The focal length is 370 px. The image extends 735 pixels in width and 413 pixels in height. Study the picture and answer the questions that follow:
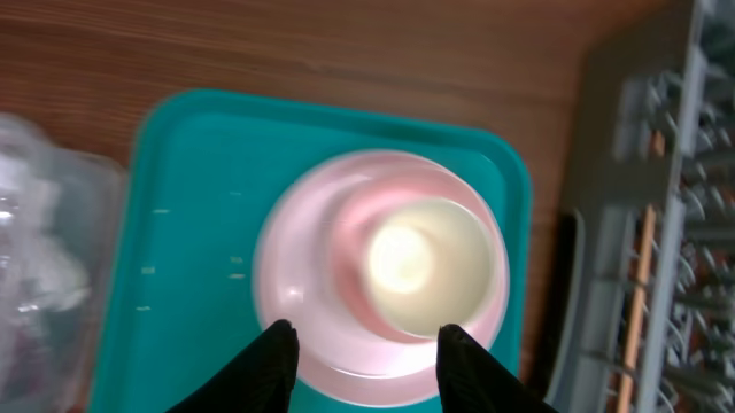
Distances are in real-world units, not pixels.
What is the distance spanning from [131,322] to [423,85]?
0.290 m

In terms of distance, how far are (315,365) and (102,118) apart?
0.248m

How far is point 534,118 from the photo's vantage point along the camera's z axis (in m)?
0.321

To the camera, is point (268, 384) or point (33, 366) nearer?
point (268, 384)

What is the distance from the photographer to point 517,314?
0.951 ft

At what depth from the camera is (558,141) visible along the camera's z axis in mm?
320

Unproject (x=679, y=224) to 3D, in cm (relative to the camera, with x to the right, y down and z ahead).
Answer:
(18.1, 1.0, 21.5)

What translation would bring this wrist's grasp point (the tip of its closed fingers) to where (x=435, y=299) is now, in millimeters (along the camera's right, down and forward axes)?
(40, 21, 123)

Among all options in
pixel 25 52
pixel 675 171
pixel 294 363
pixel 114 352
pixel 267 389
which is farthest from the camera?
pixel 25 52

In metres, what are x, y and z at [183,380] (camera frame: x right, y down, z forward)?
(-0.136, 0.127, 0.272)

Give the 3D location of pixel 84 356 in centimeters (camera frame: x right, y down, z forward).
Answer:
(-20.2, 10.6, 26.3)

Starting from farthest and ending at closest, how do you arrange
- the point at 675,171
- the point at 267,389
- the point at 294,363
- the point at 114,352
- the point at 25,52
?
the point at 25,52 > the point at 114,352 > the point at 675,171 > the point at 294,363 > the point at 267,389

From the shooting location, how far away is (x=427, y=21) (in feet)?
1.045

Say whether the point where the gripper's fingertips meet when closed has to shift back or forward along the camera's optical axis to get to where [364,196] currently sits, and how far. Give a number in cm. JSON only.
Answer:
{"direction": "forward", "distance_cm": 15.1}

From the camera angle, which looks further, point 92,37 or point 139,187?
point 92,37

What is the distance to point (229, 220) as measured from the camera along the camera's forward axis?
28.5cm

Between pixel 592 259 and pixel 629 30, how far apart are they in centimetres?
18.2

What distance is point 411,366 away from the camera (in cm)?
28.6

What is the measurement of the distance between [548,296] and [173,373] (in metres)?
0.299

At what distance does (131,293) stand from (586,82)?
40.3 centimetres

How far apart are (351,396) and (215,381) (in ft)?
0.754

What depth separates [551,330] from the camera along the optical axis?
0.298 m

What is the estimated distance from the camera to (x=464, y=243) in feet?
0.692

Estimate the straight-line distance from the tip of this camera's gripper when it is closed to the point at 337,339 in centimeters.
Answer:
19.9

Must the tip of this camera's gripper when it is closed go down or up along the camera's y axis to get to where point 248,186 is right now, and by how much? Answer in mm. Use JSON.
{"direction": "up", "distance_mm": 50}

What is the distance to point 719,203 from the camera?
1.024ft

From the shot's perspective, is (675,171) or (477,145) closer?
(675,171)
